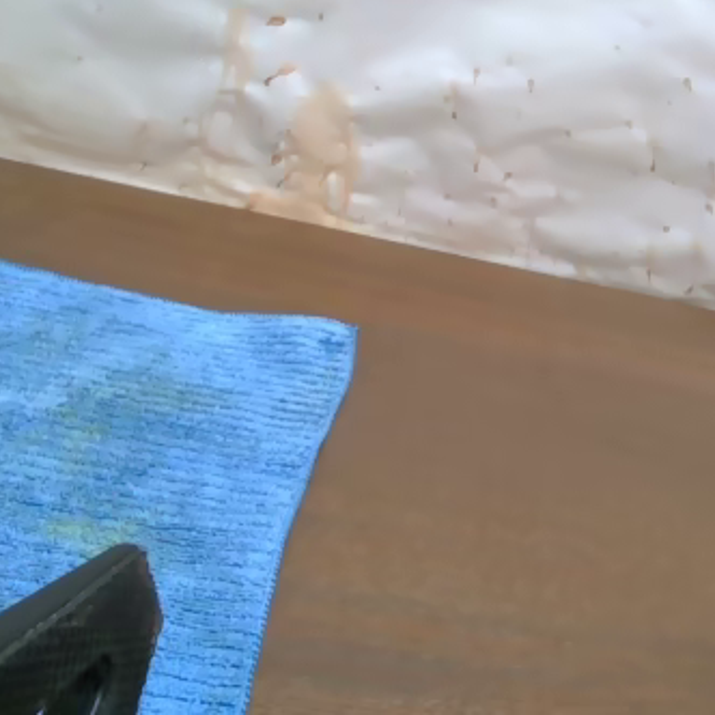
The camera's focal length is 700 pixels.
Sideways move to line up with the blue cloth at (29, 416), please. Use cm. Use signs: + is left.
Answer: +21.6
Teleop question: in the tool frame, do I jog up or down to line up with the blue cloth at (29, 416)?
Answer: down
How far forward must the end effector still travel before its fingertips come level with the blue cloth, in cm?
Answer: 20.1
